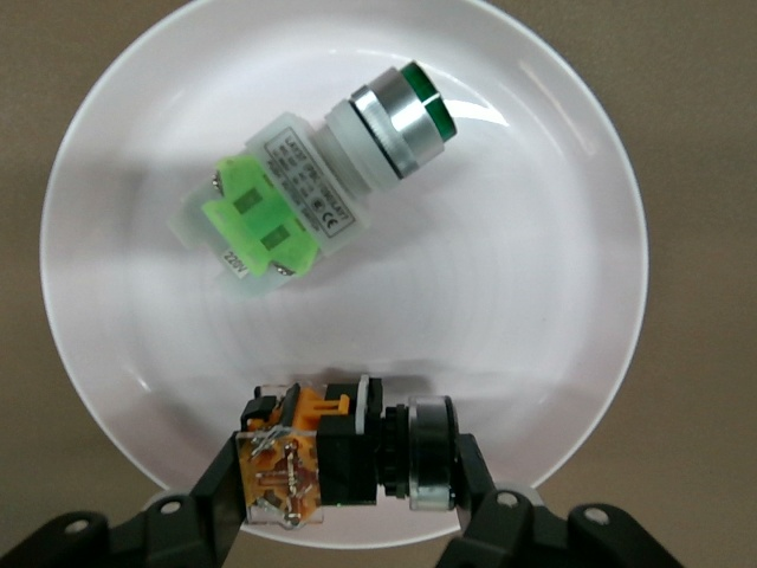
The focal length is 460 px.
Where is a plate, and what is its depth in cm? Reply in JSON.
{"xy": [490, 290], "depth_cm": 15.7}
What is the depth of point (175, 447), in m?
0.165
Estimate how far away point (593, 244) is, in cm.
14.6
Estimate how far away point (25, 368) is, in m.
0.166
